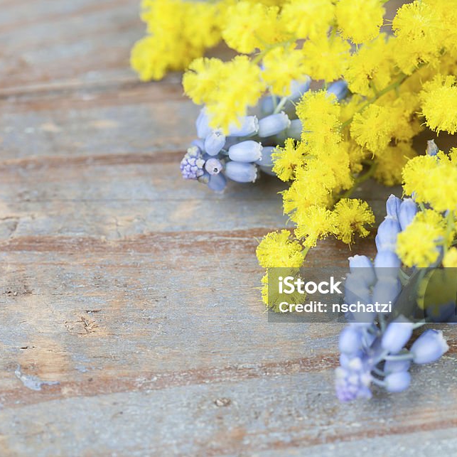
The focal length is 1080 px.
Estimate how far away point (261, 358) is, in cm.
25.0
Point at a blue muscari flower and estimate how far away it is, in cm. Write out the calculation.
Pixel: (372, 337)
Endpoints: (369, 396), (391, 195)
Apparent size = sqrt((391 - 369)^2 + (396 - 195)^2) = 202 px
Physical size: about 4.4 cm
Depth = focal length * physical size / apparent size = 1080 * 4.4 / 202 = 23.5 cm
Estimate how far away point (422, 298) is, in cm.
24.4
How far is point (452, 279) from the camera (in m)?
0.24
